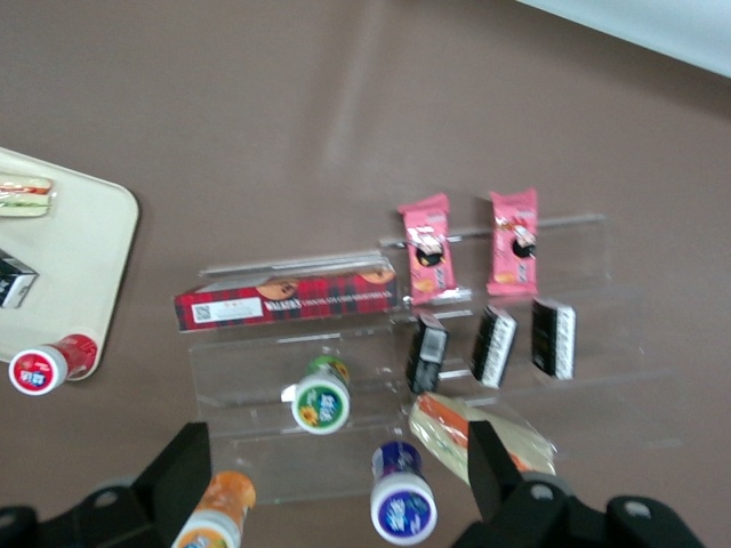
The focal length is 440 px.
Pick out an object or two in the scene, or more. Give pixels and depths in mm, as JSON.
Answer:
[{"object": "long red tartan biscuit box", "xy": [287, 301], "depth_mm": 467}]

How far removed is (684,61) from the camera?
1.844 feet

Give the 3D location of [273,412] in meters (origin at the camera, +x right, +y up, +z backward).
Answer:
(-0.127, -0.181, -0.575)

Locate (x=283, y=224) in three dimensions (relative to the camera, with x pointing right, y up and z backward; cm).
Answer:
(-11.2, 6.5, -57.1)

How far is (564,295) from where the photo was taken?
58.8 centimetres

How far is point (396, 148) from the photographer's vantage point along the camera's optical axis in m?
0.566

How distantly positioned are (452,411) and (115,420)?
0.463 m

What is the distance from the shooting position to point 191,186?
565 mm

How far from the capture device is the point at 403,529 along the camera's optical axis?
0.367 meters

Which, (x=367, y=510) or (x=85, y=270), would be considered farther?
(x=367, y=510)

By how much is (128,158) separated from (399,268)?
376mm

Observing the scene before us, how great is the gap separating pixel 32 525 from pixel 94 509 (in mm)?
13

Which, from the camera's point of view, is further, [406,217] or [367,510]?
[367,510]

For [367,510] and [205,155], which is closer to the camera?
[205,155]

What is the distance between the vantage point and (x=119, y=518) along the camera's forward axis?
0.293 ft

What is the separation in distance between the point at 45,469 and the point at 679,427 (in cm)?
87.8

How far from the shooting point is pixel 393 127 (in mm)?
563

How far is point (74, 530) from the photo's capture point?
0.292 feet
